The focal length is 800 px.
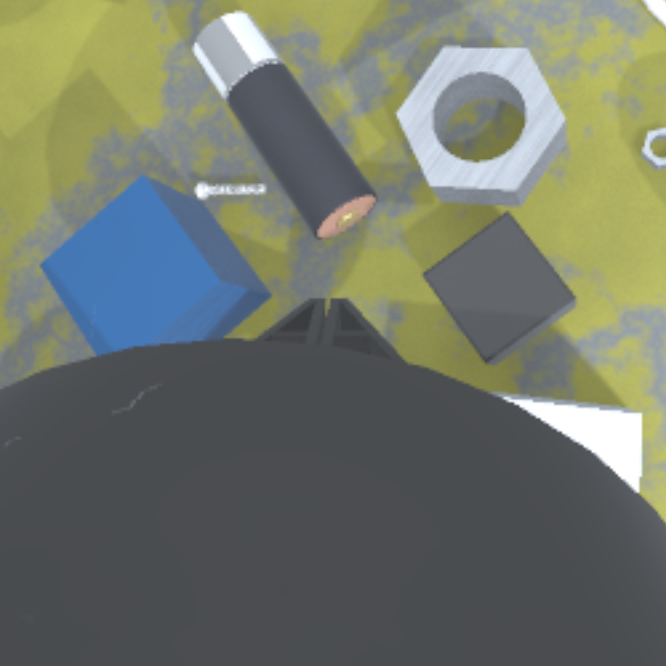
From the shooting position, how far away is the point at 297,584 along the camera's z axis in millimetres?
34

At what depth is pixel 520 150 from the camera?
19.8cm

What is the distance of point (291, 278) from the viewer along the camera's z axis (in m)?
0.235

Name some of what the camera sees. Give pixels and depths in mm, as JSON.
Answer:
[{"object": "battery", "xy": [283, 126], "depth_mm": 216}, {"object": "nut", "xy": [472, 83], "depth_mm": 210}, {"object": "bolt", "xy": [230, 190], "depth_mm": 239}, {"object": "block", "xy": [153, 273], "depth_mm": 207}, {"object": "cube", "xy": [499, 289], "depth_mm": 192}]

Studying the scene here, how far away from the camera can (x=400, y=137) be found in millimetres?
228

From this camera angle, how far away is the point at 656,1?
20.5cm

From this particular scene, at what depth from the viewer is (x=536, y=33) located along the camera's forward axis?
218 mm

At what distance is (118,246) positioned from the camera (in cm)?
21.0

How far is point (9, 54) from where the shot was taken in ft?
0.881
